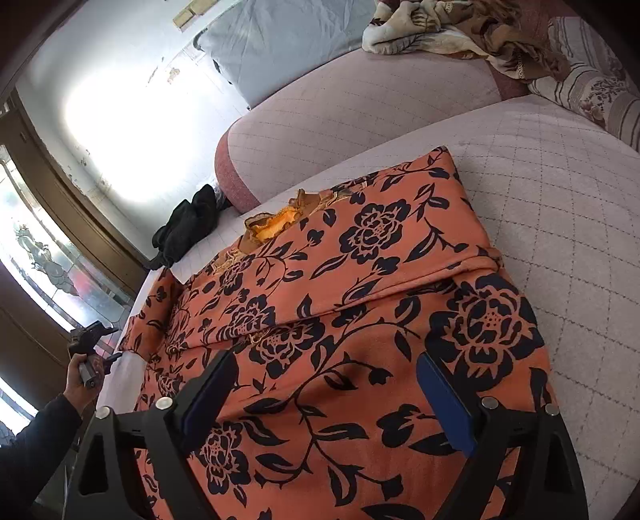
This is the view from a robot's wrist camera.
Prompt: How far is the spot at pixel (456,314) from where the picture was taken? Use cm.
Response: 13.7

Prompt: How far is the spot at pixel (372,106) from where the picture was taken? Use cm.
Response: 40.1

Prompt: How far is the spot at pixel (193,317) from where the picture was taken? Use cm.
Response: 32.1

